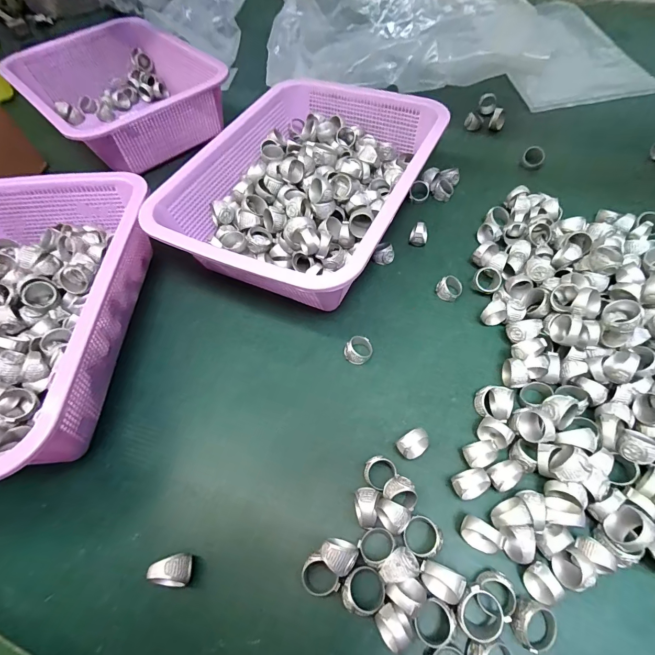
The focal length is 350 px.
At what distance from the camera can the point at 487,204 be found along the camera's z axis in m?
0.423

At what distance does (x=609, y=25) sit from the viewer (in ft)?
2.089

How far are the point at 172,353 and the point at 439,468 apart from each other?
0.265 metres

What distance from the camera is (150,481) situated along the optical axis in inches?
11.02

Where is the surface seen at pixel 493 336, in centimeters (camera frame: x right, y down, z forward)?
(16.0, 1.0, 32.5)

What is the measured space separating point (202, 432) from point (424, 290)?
25.2 centimetres

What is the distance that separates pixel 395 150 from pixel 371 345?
26.0cm

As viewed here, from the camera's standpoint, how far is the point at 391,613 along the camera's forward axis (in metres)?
0.199

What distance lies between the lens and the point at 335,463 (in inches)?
10.87

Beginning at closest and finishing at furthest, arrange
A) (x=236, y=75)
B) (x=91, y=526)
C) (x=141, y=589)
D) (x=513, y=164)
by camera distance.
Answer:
(x=141, y=589) < (x=91, y=526) < (x=513, y=164) < (x=236, y=75)

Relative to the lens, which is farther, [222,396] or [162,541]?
[222,396]

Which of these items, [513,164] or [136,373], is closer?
[136,373]

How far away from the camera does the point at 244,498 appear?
270 millimetres

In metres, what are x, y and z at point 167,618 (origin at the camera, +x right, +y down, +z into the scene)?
(-0.105, 0.193, 0.227)

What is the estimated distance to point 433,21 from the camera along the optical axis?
0.658 meters

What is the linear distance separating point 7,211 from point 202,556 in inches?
16.09

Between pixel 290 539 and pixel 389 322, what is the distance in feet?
0.682

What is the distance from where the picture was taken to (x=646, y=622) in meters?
0.197

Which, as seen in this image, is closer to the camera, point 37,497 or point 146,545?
point 146,545

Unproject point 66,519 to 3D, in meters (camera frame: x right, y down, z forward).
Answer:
(-0.196, 0.146, 0.270)

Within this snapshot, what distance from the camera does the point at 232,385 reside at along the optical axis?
32.4 cm

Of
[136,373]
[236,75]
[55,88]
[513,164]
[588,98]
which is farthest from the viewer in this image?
[236,75]

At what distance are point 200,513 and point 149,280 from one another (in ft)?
0.847
